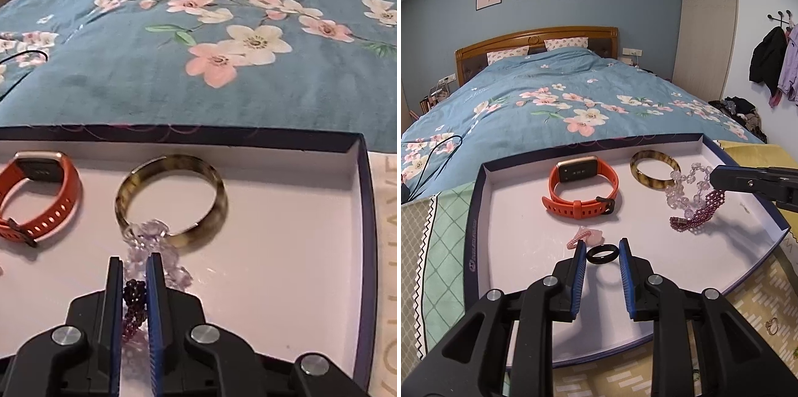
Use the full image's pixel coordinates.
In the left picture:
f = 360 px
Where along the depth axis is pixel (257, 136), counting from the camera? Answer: 19.2 cm
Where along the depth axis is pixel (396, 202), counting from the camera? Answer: 17.6 cm
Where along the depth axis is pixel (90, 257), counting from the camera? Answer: 18.8 cm
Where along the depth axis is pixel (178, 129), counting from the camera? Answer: 20.2 cm
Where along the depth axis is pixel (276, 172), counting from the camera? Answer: 19.8 cm
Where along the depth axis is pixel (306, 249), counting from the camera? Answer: 17.1 cm
